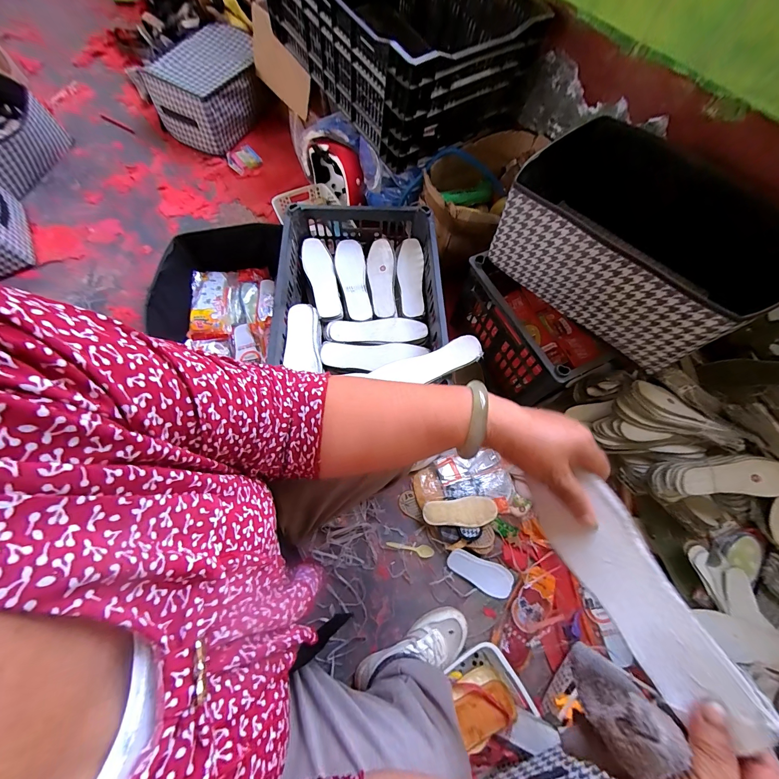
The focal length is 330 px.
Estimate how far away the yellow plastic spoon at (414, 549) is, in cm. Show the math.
Edges: (386, 541), (434, 555)
Real span across the view ≈ 11.0 cm
Apparent span = √((434 − 386)² + (555 − 541)²) = 50 px
Depth = focal length × real span / apparent span = 330 × 11.0 / 50 = 72.6 cm
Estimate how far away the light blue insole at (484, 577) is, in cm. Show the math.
Edges: (447, 557), (512, 589)
Real span across the view ≈ 16.1 cm
Apparent span = √((512 − 447)² + (589 − 557)²) = 72 px
Depth = focal length × real span / apparent span = 330 × 16.1 / 72 = 73.8 cm
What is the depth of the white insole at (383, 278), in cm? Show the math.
Edges: (379, 238), (382, 318)
Real span across the view ≈ 19.3 cm
Apparent span = √((382 − 379)² + (318 − 238)²) = 80 px
Depth = focal length × real span / apparent span = 330 × 19.3 / 80 = 79.6 cm
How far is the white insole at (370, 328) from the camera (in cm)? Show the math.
Edges: (325, 331), (428, 329)
Real span across the view ≈ 23.4 cm
Apparent span = √((428 − 325)² + (331 − 329)²) = 103 px
Depth = focal length × real span / apparent span = 330 × 23.4 / 103 = 75.0 cm
